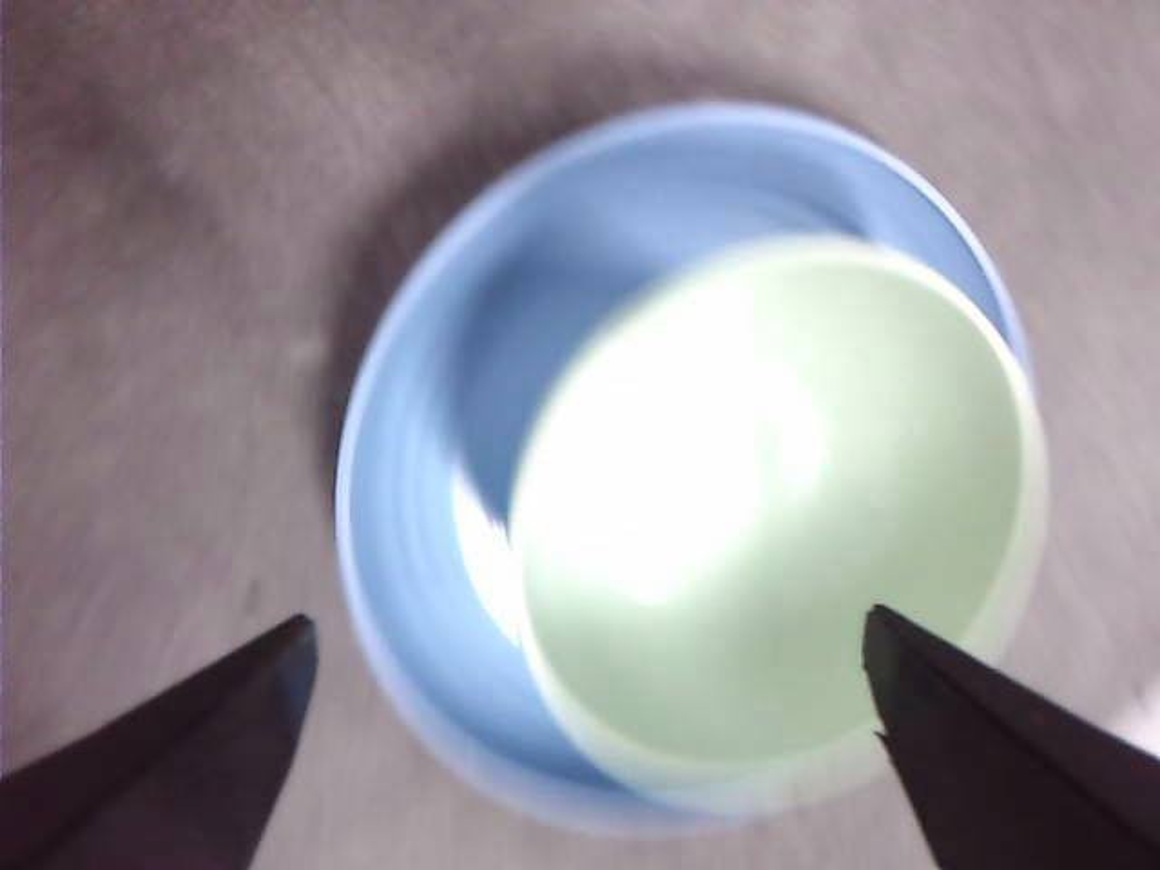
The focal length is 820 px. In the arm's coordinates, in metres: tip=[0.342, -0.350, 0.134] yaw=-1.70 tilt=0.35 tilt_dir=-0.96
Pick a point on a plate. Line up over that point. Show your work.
Plate: at (426, 526)
Spot straight below the gripper: (523, 534)
Offset right in the image ≈ -0.019 m
Offset up in the image ≈ -0.006 m
Image right, in the arm's axes = (cos(yaw), sin(yaw)) = (cos(-1.70), sin(-1.70)) = (-0.129, -0.992)
Image up, in the arm's axes = (-sin(yaw), cos(yaw)) = (0.992, -0.129)
Move = offset right × image right + offset up × image up = -0.019 × (-0.129, -0.992) + (-0.006) × (0.992, -0.129) = (-0.004, 0.020) m
Target = tip + move = (0.342, -0.350) + (-0.004, 0.020) = (0.338, -0.330) m
Length of the move = √((-0.004)² + 0.020²) = 0.02040 m
Already lined up (within 0.02 m)? 0.02040 ≥ 0.02, so no
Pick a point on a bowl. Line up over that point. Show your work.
Bowl: at (780, 526)
Spot straight below the gripper: (523, 534)
Offset right in the image ≈ 0.088 m
Offset up in the image ≈ -0.014 m
Image right, in the arm's axes = (cos(yaw), sin(yaw)) = (cos(-1.70), sin(-1.70)) = (-0.129, -0.992)
Image up, in the arm's axes = (-sin(yaw), cos(yaw)) = (0.992, -0.129)
Move = offset right × image right + offset up × image up = 0.088 × (-0.129, -0.992) + (-0.014) × (0.992, -0.129) = (-0.025, -0.085) m
Target = tip + move = (0.342, -0.350) + (-0.025, -0.085) = (0.317, -0.435) m
Length of the move = √((-0.025)² + (-0.085)²) = 0.089 m
Already lined up (within 0.02 m)? 0.089 ≥ 0.02, so no
